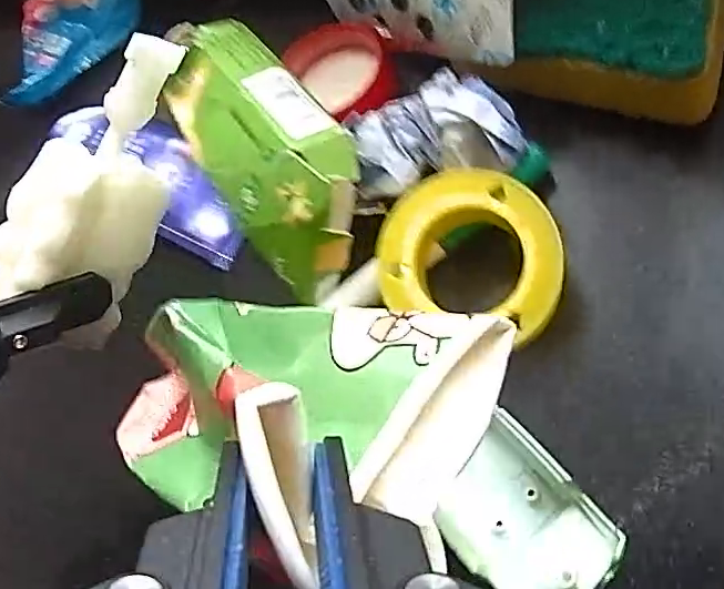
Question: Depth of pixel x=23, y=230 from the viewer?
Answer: 7.9 inches.

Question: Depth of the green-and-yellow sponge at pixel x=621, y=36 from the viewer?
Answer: 7.7 inches.

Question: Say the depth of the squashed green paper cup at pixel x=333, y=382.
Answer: 5.7 inches.

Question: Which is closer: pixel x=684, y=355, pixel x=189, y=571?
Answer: Pixel x=189, y=571.

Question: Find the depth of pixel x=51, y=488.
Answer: 10.4 inches.

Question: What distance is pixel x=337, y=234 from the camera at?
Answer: 8.4 inches.

